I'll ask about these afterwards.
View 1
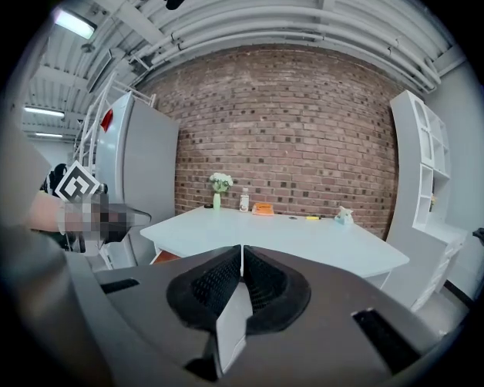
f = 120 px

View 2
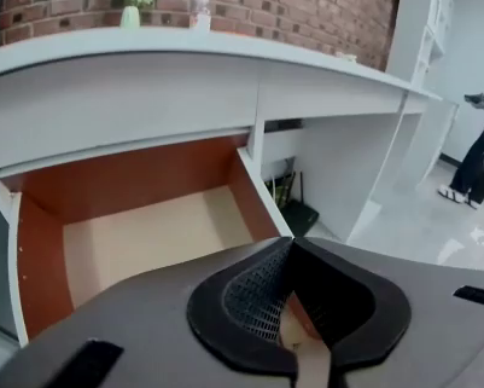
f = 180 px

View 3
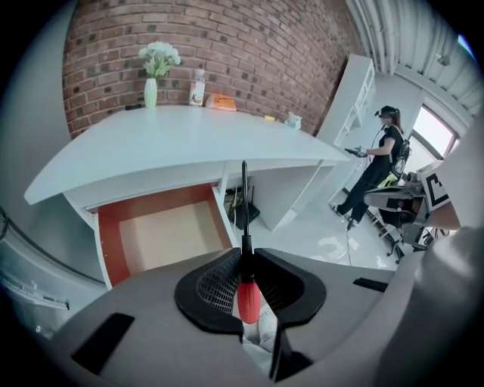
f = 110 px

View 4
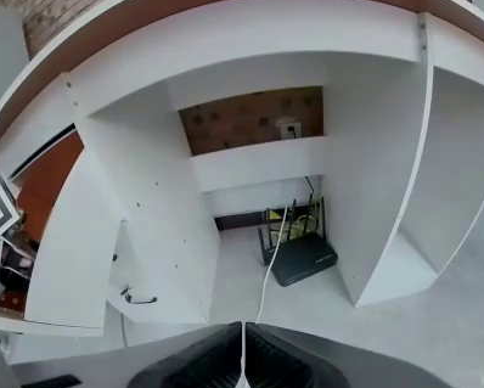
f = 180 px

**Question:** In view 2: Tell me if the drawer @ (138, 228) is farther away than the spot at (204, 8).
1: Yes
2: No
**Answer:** 2

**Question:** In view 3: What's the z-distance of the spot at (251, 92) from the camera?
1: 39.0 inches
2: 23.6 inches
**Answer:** 2

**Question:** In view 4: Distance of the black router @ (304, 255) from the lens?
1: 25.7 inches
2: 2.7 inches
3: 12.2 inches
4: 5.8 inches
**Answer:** 1

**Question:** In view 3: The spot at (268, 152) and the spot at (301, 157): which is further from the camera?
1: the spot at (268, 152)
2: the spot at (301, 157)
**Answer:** 2

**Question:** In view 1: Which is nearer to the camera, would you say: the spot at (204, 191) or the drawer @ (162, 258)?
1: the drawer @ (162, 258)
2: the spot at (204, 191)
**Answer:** 1

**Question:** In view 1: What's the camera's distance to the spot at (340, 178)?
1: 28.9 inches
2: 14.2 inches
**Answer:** 1

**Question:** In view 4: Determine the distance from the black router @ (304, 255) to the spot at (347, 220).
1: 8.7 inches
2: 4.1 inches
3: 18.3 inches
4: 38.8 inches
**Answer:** 1

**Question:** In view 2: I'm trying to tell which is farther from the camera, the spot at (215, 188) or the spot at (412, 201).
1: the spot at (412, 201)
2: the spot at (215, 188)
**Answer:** 1

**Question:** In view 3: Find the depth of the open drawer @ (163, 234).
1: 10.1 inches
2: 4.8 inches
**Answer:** 1

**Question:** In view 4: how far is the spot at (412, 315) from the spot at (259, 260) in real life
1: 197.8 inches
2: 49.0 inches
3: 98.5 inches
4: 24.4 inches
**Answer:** 4

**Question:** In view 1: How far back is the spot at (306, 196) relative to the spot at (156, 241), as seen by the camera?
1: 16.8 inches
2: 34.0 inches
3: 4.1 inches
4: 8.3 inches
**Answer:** 1

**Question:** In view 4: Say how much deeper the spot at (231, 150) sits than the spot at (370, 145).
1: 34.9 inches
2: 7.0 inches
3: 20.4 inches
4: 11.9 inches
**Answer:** 4

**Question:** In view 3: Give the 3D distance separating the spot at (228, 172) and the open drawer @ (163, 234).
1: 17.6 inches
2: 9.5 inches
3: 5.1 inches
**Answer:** 2

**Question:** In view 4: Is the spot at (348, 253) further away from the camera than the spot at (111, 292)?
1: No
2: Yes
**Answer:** 2

